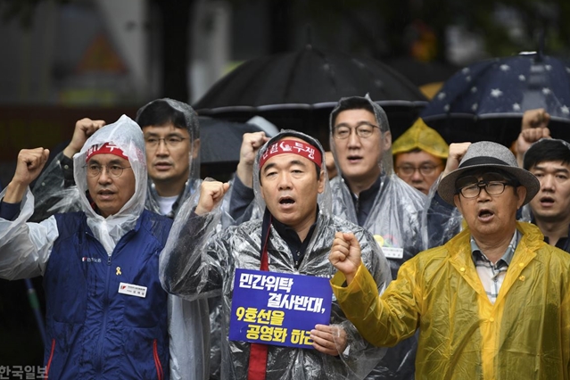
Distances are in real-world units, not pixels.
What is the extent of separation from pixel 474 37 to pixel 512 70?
15.7 meters

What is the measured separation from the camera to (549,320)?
803 cm

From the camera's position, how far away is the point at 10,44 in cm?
3501

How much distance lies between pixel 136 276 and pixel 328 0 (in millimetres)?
16898

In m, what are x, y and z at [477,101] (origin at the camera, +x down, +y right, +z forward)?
(-0.60, 1.30, 12.69)

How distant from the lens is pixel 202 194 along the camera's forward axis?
28.6 feet

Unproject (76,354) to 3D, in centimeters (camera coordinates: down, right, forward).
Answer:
(75, -95, 864)

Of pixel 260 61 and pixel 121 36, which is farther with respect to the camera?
pixel 121 36

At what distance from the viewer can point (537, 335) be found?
26.2 ft

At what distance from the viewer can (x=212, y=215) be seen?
8.79 m

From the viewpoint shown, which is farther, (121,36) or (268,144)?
(121,36)

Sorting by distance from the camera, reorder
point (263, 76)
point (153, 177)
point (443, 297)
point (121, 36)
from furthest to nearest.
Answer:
1. point (121, 36)
2. point (263, 76)
3. point (153, 177)
4. point (443, 297)

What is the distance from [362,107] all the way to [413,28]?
16.9 meters

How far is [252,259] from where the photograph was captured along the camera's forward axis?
8.66 metres

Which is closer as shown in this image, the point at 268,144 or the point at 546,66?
the point at 268,144

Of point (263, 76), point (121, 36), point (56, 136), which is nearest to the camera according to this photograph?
point (263, 76)

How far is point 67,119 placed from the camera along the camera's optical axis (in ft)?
58.4

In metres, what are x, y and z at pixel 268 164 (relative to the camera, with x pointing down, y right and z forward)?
(-0.12, -0.08, 8.89)

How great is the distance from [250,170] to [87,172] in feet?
4.04

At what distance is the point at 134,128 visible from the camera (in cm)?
968

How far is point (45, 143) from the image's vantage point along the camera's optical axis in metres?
17.3

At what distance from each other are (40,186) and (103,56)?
98.3 ft

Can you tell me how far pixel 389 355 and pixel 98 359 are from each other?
208 centimetres
